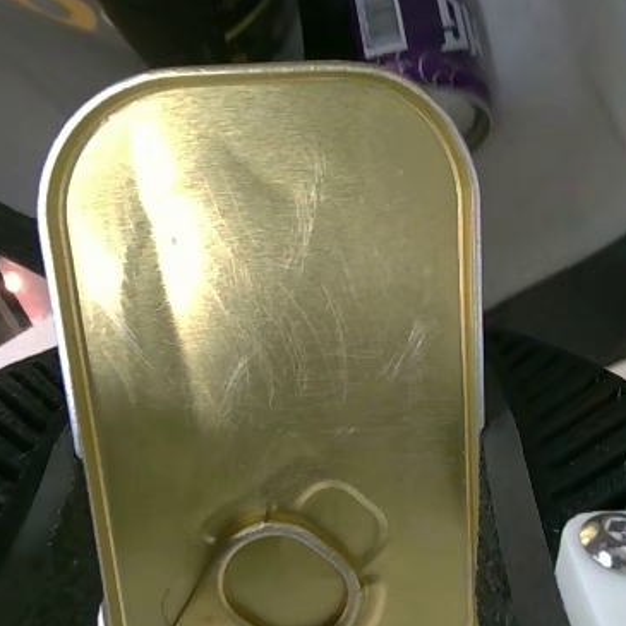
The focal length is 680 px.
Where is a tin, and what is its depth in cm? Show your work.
Position in the image: (263, 215)
Endpoints: (67, 394), (481, 385)
Span in pixels = sqrt((481 - 67)**2 + (394 - 385)**2) = 414 px
True span ~ 5.3 cm
Distance from the camera = focal length * true span / span in pixels = 680 * 5.3 / 414 = 8.7 cm
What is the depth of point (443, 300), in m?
0.088
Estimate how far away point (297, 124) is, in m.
0.084
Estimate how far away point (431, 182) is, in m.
0.086
